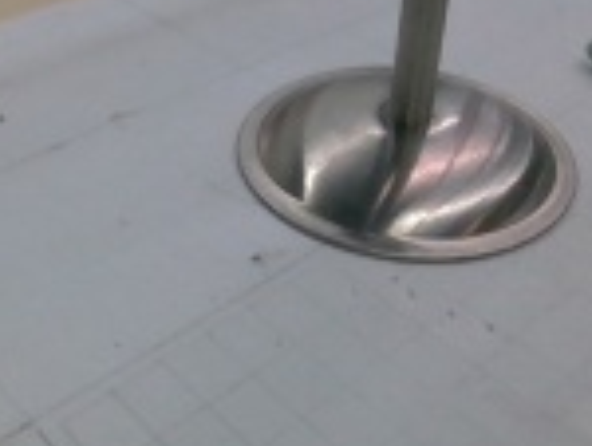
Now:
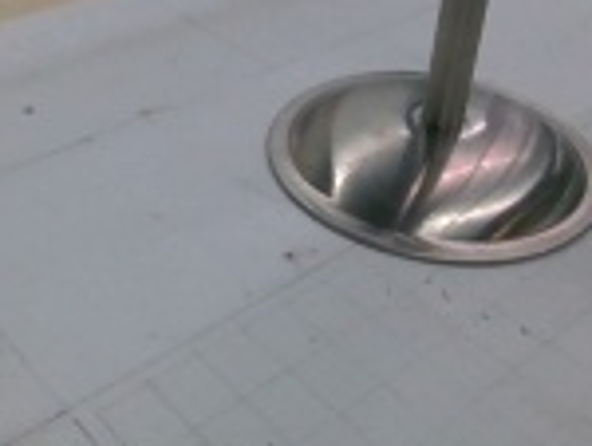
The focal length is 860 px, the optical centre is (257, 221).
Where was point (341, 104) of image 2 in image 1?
[313, 102]
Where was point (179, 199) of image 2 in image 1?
[148, 204]
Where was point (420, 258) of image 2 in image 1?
[388, 257]
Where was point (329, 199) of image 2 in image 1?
[297, 200]
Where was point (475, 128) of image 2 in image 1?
[444, 123]
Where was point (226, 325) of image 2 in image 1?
[192, 331]
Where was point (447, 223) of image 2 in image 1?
[416, 221]
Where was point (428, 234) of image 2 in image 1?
[397, 233]
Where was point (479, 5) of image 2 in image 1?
[440, 2]
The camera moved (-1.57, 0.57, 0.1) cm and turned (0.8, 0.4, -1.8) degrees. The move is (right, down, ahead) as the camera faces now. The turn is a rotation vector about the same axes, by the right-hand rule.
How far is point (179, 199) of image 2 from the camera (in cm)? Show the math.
Match in image 1: (148, 204)
Lens distortion: small
Without the rotation = (148, 204) rotated by (-0.8, -0.4, 1.8) degrees = (142, 212)
Disparity in x = 142 - 179 = -37 px
Pixels from centre = 142 - 257 = -115 px
Depth = (focal length · move right - pixels from centre · move ahead) / disparity = (860 · (-1.57) - (-115) · 0.1) / (-37) = (-1350.2 - (-11.5)) / (-37) = -1338.7 / (-37) = 36.2 cm
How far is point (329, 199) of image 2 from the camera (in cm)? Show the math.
Match in image 1: (297, 200)
Lens distortion: small
Without the rotation = (297, 200) rotated by (-0.8, -0.4, 1.8) degrees = (291, 213)
Disparity in x = 291 - 329 = -38 px
Pixels from centre = 291 - 257 = 34 px
Depth = (focal length · move right - pixels from centre · move ahead) / disparity = (860 · (-1.57) - 34 · 0.1) / (-38) = (-1350.2 - 3.4) / (-38) = -1353.6 / (-38) = 35.6 cm
